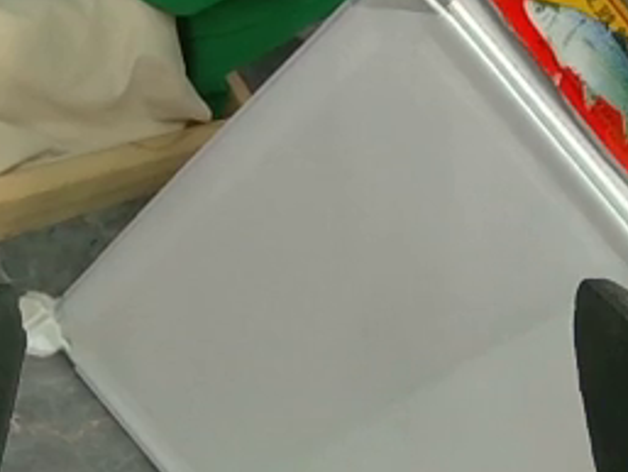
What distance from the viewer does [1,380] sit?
0.143 meters

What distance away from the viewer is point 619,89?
1.125 ft

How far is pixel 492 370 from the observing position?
1.292ft

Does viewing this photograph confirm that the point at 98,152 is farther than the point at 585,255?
Yes

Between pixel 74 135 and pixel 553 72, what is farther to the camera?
pixel 74 135

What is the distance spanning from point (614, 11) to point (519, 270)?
4.03 inches

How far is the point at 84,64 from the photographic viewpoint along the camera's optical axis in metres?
0.558

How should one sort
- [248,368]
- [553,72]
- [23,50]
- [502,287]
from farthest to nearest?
[23,50] > [248,368] > [502,287] > [553,72]

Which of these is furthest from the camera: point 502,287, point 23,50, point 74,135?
point 74,135

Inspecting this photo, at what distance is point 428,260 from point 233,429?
0.517 feet

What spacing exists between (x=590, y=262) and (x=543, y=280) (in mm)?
20

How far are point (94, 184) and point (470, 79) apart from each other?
28.3 centimetres

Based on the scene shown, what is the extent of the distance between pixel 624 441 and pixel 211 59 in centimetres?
51.6

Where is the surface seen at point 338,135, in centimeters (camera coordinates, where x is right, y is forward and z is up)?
(1.0, 38.1, 4.0)

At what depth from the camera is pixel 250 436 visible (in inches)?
18.99

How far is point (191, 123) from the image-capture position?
0.630 meters

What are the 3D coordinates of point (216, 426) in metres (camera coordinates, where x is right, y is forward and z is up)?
(-0.050, 0.490, -0.096)

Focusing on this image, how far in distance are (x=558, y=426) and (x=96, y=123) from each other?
328mm

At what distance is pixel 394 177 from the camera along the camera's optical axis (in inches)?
14.84

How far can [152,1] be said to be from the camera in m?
0.585

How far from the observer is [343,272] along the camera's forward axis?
16.10 inches

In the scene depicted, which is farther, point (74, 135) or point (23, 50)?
point (74, 135)

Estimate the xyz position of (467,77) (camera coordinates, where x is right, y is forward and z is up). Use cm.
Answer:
(5.6, 34.5, 5.8)
